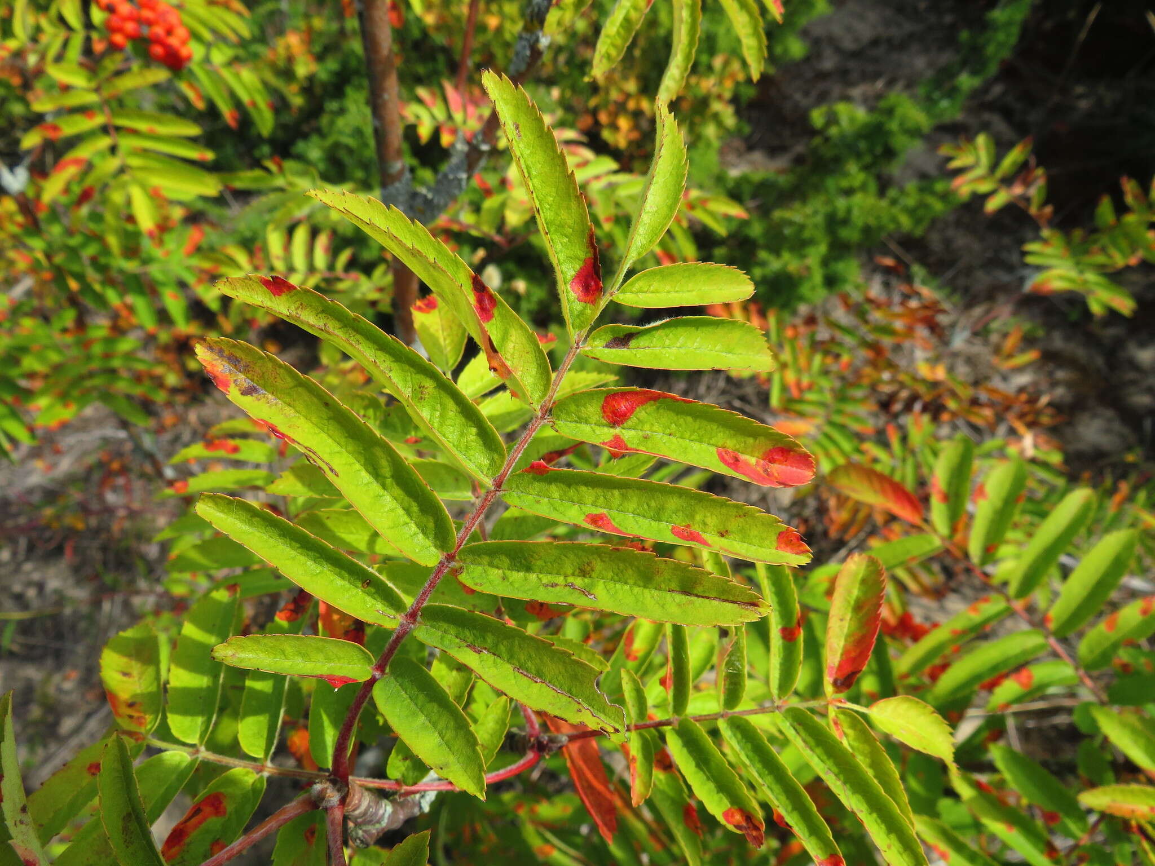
distance camera to the green leaflet at x=608, y=581 = 4.3 inches
the sunlit green leaflet at x=655, y=514 distance from viewpoint = 4.3 inches
the point at x=423, y=537 camera range = 4.5 inches
foreground pick, the point at x=622, y=591 vs the point at x=856, y=619 = the point at x=622, y=591
the point at x=846, y=615 camera depth = 5.9 inches
Euclidean the point at x=423, y=537–the green leaflet at x=608, y=581 = 1.3 inches
